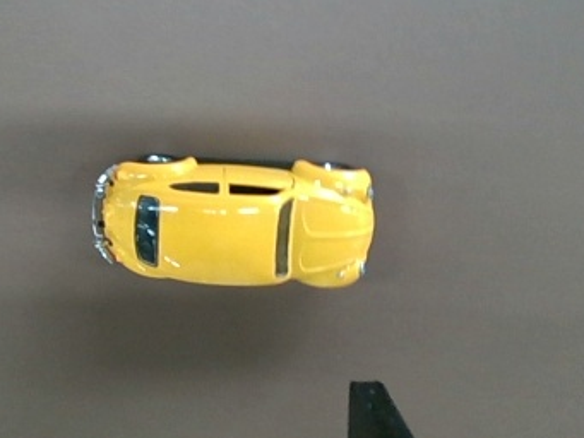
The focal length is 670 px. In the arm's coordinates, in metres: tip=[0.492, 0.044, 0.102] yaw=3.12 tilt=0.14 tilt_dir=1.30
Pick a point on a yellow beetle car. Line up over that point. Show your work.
Yellow beetle car: at (182, 219)
Going straight down, the gripper lands at: (176, 264)
Gap right in the image ≈ 0.003 m
Gap up in the image ≈ 0.016 m
Image right, in the arm's axes = (cos(yaw), sin(yaw)) = (cos(3.12), sin(3.12)) = (-1.000, 0.022)
Image up, in the arm's axes = (-sin(yaw), cos(yaw)) = (-0.022, -1.000)
Move = gap right × image right + gap up × image up = 0.003 × (-1.000, 0.022) + 0.016 × (-0.022, -1.000) = (-0.003, -0.016) m
Goal = tip + move = (0.492, 0.044) + (-0.003, -0.016) = (0.489, 0.028) m
Distance to move = √((-0.003)² + (-0.016)²) = 0.016 m
Lined up to begin with (within 0.02 m)? 0.016 < 0.02, so yes
